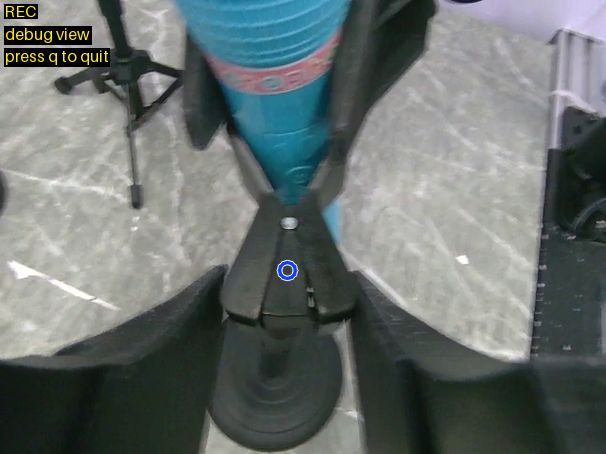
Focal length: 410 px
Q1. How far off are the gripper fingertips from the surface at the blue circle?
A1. The surface at the blue circle sits 1.3 inches from the gripper's fingertips.

